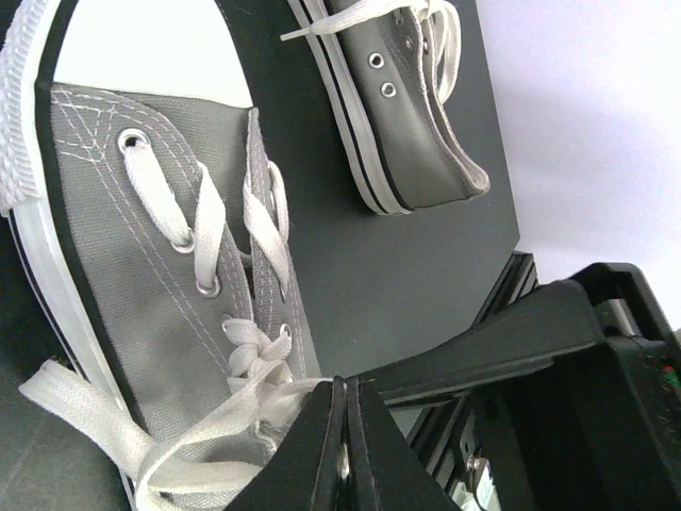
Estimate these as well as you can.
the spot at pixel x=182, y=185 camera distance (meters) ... 0.128
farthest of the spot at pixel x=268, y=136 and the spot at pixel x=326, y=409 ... spot at pixel x=268, y=136
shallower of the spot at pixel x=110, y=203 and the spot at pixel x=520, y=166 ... spot at pixel x=110, y=203
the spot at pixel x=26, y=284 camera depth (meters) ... 0.132
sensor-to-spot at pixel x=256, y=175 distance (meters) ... 0.139
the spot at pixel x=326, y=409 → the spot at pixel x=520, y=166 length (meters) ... 0.598
